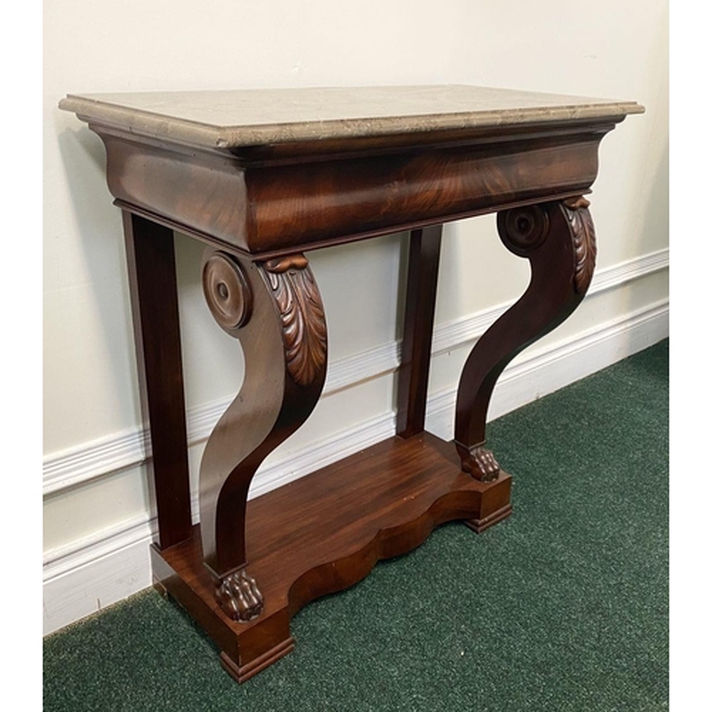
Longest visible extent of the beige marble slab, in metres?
Around 0.79 m long.

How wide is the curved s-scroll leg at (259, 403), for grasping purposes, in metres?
My estimate is 0.11 m.

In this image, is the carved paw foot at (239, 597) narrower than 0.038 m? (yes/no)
no

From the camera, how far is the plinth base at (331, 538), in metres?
About 1.95 m from the camera.

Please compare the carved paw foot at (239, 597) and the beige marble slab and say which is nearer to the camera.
The beige marble slab.

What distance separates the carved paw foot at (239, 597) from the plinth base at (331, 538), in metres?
My estimate is 0.23 m.

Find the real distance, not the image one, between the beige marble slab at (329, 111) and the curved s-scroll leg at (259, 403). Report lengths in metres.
0.42 m or so.

